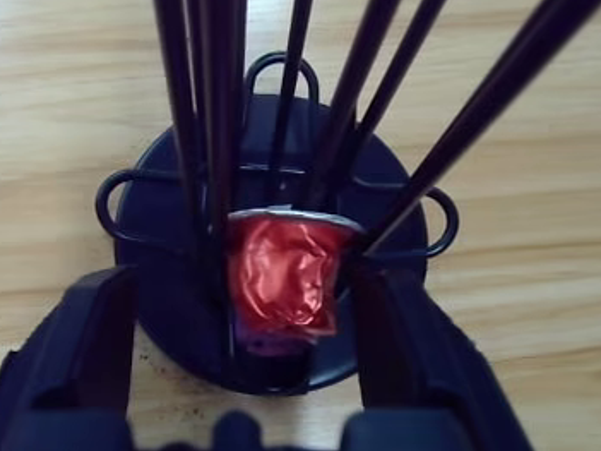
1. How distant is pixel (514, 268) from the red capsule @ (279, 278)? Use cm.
12.3
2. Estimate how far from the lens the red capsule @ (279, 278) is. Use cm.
10.9
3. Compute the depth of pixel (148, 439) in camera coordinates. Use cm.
15.7
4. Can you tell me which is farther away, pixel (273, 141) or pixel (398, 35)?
pixel (398, 35)
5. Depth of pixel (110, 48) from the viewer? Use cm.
20.7
